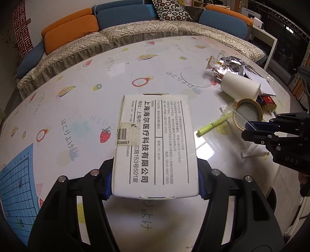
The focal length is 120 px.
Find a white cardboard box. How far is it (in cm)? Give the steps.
Location: (155, 143)
Edge pixels: (115, 146), (195, 146)
Size in the image = 195 − 115 = 80 px
True size ≈ 6.1 cm
Distance from the camera = focal length × true size ÷ size in the image = 120 × 6.1 ÷ 80 = 9.2 cm
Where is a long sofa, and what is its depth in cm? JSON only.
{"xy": [135, 32], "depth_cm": 86.3}
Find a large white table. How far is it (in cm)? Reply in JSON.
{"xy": [155, 64], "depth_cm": 33.4}
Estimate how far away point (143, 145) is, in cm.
8.8
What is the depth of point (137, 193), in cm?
7.2
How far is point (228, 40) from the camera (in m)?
0.726
